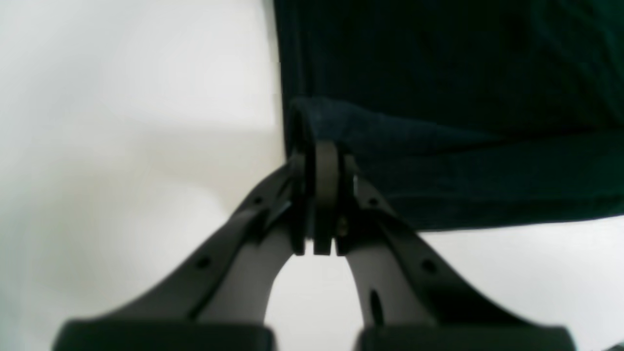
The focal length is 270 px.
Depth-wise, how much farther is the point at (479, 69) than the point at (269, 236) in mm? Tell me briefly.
Estimated 114 millimeters.
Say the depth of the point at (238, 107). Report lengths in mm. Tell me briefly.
193 millimeters from the camera.
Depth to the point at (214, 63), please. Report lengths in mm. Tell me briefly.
About 197 millimeters.
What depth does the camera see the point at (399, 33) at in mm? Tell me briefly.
Maybe 192 millimeters.
